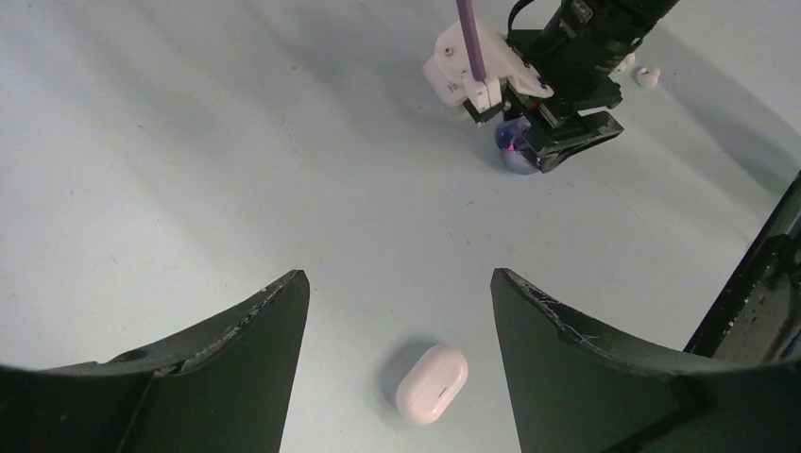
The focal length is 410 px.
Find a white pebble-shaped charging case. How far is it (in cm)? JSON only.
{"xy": [429, 387], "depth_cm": 31.3}
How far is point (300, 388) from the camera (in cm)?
32.0
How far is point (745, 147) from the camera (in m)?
0.459
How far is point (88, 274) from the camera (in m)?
0.316
